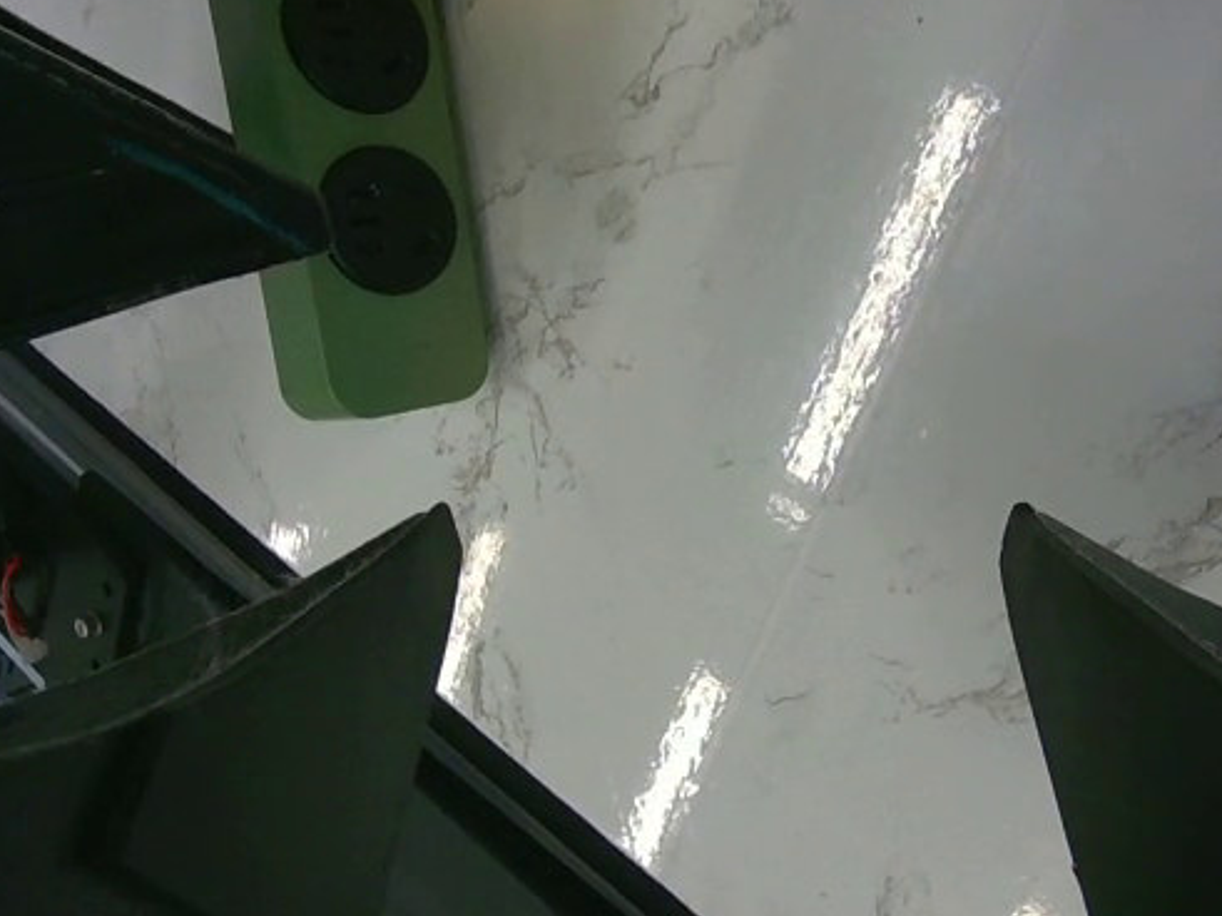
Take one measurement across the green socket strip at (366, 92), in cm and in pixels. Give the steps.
Physical size ≈ 5.3 cm
Edge pixels: (232, 117), (448, 77)
Size in pixels = √((448 - 232)² + (117 - 77)²) = 220 px
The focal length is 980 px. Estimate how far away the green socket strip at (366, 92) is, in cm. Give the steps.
Depth = focal length · physical size / size in pixels = 980 · 5.3 / 220 = 23.6 cm
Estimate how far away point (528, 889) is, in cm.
30.3
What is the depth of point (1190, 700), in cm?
8.7
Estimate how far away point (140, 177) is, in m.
0.176
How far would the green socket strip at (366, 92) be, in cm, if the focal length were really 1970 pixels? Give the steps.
Depth = focal length · physical size / size in pixels = 1970 · 5.3 / 220 = 47.5 cm
